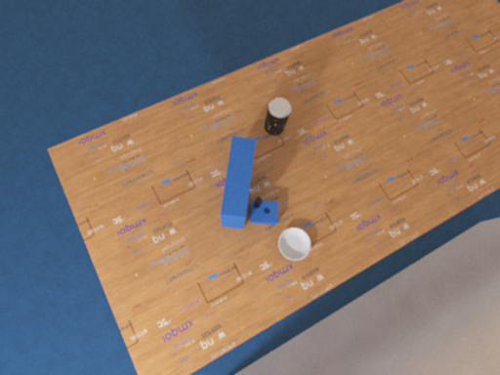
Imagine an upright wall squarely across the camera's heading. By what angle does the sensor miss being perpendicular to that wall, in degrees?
About 17°.
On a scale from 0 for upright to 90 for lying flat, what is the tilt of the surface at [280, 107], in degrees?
About 90°.
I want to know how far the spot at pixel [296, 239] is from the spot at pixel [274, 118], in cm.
About 35.0 cm.
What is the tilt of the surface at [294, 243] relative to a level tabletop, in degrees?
About 0°.
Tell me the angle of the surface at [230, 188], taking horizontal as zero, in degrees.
About 0°.
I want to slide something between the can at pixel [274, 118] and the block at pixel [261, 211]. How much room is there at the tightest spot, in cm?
About 21.8 cm.
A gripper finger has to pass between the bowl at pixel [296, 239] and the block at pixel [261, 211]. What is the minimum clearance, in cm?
About 2.9 cm.
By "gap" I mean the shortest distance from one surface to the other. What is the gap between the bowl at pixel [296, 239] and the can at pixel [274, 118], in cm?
About 29.4 cm.
